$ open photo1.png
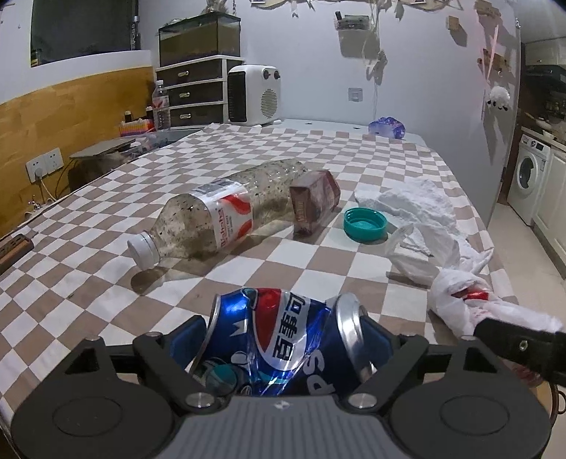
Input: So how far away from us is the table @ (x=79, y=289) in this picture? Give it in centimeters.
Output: 21.9
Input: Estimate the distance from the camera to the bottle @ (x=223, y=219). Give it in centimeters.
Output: 25.6
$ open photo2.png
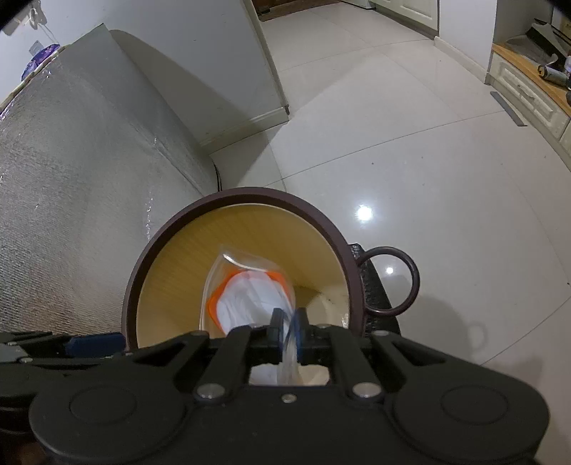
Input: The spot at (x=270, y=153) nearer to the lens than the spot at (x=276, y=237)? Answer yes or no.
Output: No
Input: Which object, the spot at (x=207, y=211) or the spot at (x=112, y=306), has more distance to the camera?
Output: spot at (x=112, y=306)
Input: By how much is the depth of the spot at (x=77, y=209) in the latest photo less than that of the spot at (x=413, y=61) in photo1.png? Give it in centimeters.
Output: 52.5
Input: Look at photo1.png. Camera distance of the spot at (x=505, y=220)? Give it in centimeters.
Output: 194.5
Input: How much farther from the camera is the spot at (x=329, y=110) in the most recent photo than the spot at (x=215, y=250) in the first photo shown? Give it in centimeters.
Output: 74.1
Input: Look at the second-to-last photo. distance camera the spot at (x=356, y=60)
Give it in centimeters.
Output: 90.5
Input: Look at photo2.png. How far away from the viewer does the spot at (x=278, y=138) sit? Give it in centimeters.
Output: 100.5
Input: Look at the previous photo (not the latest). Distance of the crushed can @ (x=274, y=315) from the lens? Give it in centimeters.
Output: 12.8
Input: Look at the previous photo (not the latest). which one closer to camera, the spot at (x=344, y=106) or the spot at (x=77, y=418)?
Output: spot at (x=77, y=418)
